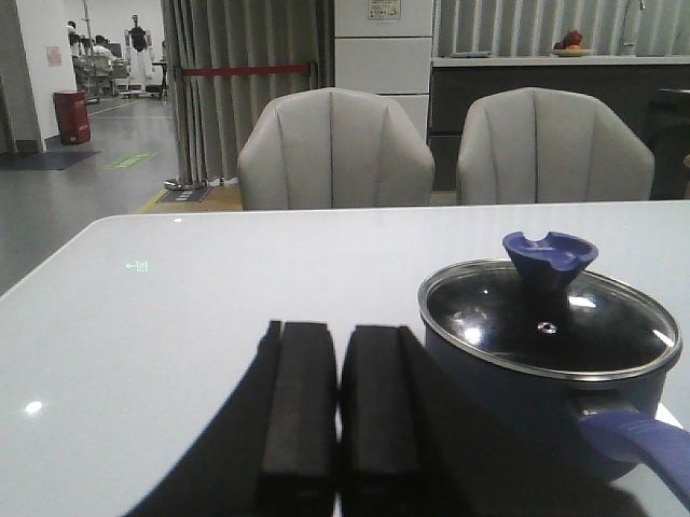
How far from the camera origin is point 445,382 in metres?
0.09

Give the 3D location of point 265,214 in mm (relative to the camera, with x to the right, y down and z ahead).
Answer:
(-136, -34, 896)

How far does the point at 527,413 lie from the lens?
0.31 meters

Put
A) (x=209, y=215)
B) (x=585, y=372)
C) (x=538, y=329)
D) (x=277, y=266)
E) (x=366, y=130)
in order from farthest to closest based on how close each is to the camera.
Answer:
(x=366, y=130)
(x=209, y=215)
(x=277, y=266)
(x=538, y=329)
(x=585, y=372)

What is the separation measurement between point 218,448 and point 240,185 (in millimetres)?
1253

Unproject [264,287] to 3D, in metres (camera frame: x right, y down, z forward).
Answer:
(-0.096, 0.062, 0.626)

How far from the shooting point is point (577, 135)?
4.494ft

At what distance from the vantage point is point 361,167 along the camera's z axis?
1.39 meters

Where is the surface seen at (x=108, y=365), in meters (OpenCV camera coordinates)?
(-0.210, 0.116, 0.472)

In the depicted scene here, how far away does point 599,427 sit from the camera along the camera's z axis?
0.27 meters

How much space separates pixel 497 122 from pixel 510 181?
15.7 centimetres

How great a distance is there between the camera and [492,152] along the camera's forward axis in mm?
1353

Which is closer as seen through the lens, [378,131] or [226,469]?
[226,469]

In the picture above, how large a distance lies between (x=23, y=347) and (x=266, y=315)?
0.23 m

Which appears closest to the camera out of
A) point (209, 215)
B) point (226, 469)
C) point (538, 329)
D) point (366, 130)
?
point (226, 469)

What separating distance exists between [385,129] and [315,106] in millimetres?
197

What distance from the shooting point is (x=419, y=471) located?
0.08 metres

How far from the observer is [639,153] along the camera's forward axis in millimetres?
1282

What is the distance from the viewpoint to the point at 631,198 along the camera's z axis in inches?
51.22

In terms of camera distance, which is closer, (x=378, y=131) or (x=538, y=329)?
(x=538, y=329)

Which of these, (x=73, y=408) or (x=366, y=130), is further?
(x=366, y=130)

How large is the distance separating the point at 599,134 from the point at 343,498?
1.45 metres

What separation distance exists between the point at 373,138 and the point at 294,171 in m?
0.22
